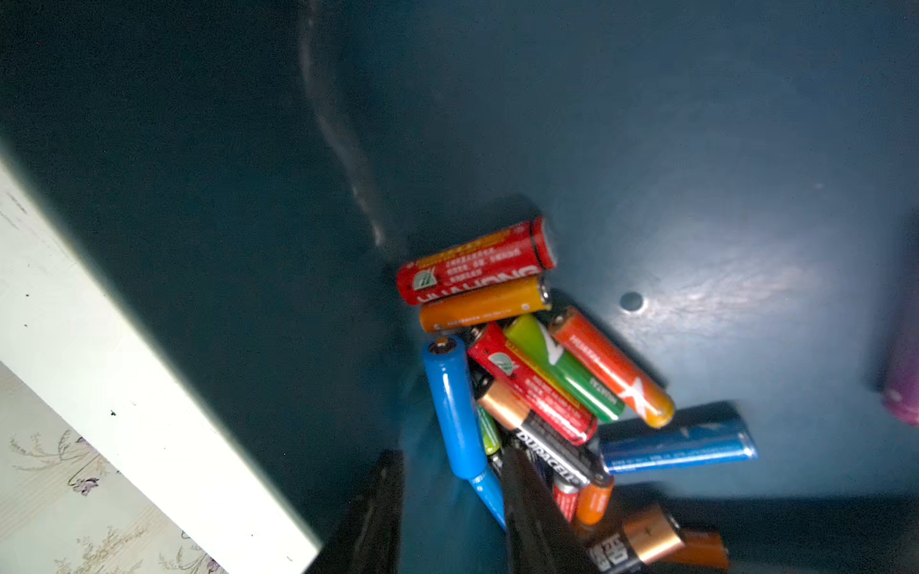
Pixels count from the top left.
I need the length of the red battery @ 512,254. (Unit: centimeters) 4.8
